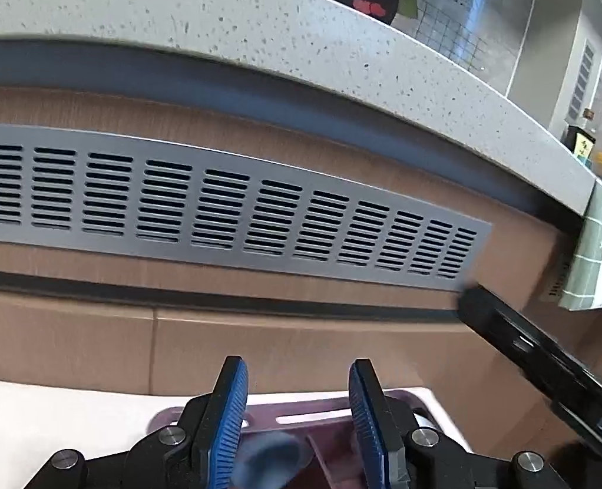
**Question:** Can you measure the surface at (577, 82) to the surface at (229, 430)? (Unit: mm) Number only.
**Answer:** 1179

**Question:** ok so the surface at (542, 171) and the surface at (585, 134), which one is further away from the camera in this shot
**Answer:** surface at (585, 134)

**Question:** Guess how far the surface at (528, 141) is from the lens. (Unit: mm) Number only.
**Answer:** 261

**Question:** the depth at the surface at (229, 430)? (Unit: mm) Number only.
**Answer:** 86

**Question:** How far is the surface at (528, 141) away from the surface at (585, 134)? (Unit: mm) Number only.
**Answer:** 795

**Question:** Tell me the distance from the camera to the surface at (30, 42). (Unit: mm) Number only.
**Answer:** 139

